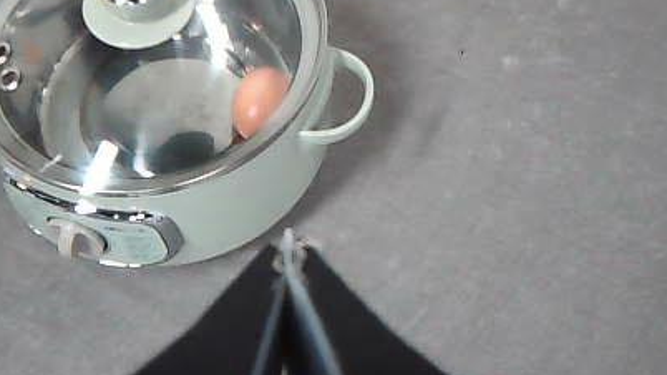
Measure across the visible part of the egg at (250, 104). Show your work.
True size ~ 5.2 cm
Edges: (235, 127), (276, 69)
Apparent size = sqrt((276 - 235)**2 + (127 - 69)**2) = 71 px
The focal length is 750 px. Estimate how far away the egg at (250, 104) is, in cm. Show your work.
Depth = focal length * true size / apparent size = 750 * 5.2 / 71 = 54.9 cm
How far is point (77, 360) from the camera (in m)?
0.516
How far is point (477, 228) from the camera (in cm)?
55.6
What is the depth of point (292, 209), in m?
0.568
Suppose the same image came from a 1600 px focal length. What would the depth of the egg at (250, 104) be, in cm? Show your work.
Depth = focal length * true size / apparent size = 1600 * 5.2 / 71 = 117.2 cm
